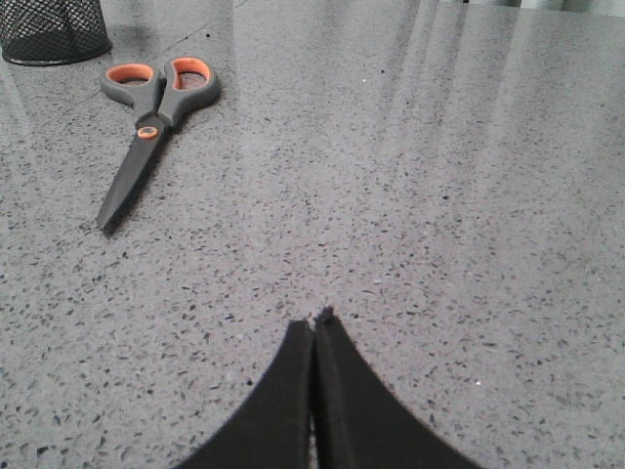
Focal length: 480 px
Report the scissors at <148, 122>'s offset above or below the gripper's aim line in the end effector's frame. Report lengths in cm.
Move the gripper 2.8 centimeters up.
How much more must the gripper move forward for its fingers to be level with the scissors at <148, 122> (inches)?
7.4 inches more.
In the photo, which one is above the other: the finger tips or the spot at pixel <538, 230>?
The spot at pixel <538, 230> appears above the finger tips in the photo.
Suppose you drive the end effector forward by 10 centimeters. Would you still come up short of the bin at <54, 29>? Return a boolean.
true
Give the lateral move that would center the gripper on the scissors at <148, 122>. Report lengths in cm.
Should be 9.6 centimeters to the left.
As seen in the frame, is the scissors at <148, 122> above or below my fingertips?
The scissors at <148, 122> appears above the fingertips in the frame.
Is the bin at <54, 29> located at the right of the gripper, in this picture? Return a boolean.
false
